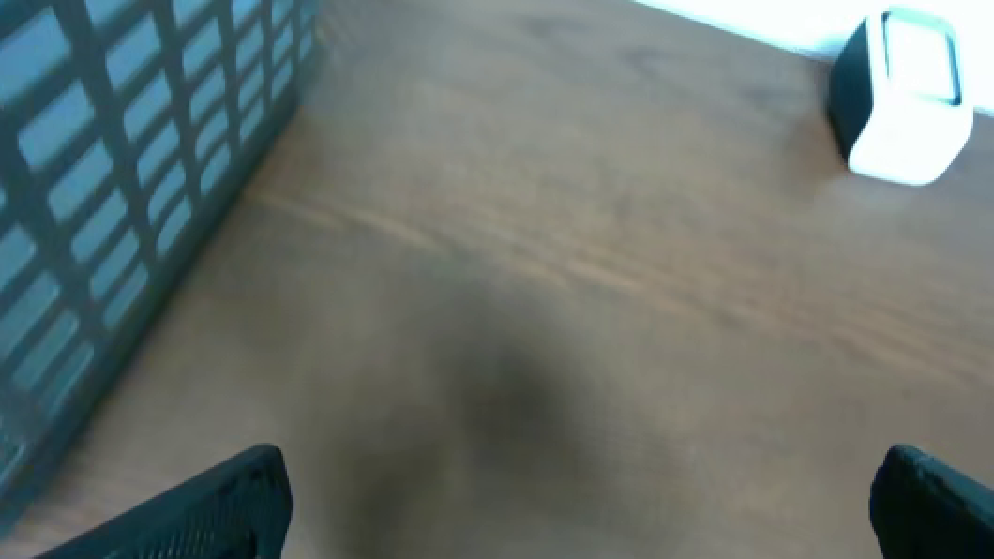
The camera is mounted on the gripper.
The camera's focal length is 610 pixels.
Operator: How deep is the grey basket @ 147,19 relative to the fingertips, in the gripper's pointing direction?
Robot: 13.4 centimetres
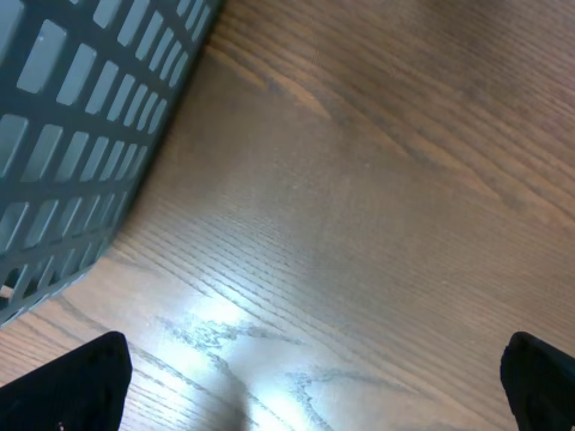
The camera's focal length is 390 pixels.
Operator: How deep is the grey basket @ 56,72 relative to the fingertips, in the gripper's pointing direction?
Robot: 8.7 centimetres
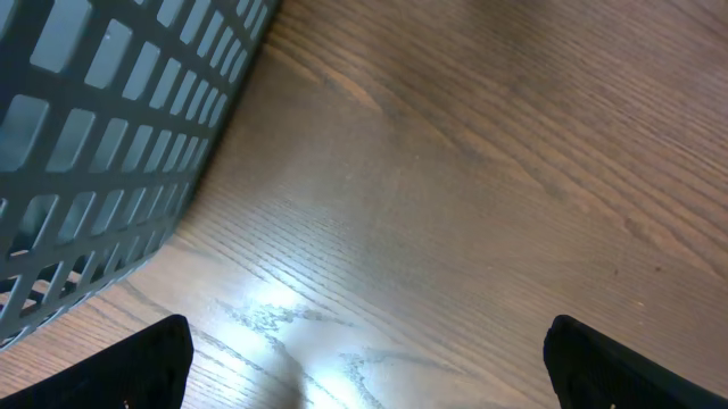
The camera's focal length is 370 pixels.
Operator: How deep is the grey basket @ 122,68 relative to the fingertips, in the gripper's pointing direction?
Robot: 8.7 centimetres
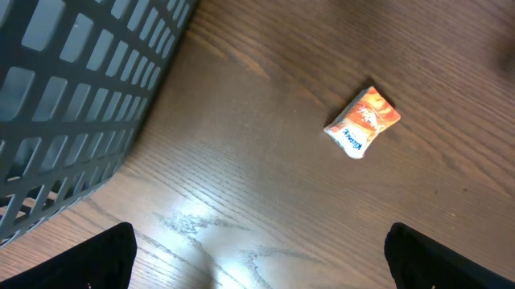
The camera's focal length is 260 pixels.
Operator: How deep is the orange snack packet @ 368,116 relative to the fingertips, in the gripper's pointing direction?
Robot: 21.2 centimetres
